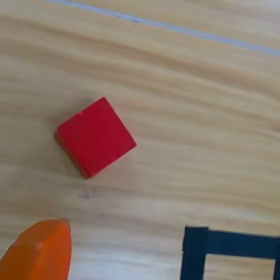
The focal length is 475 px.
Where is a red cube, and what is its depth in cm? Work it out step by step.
Position in the image: (95, 136)
Edges: (69, 156), (121, 120)
Apparent span = √((121 − 69)² + (156 − 120)²) = 63 px
Actual span ≈ 4.3 cm
Depth = focal length × actual span ÷ apparent span = 475 × 4.3 ÷ 63 = 32.4 cm
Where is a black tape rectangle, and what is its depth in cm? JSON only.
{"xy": [237, 242], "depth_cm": 38.9}
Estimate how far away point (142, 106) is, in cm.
36.6
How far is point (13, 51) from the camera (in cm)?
34.0
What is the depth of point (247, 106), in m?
0.39
